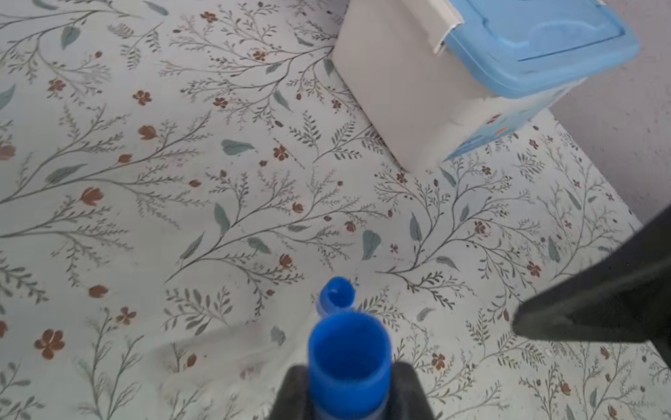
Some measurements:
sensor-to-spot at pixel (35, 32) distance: 16.3 in
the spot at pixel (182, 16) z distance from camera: 19.5 in
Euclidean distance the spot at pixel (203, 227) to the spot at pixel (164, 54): 7.6 in
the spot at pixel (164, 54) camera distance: 18.1 in
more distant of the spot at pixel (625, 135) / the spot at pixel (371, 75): the spot at pixel (625, 135)
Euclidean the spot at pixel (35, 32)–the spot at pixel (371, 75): 13.2 in
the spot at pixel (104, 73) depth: 16.7 in
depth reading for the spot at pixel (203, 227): 15.4 in
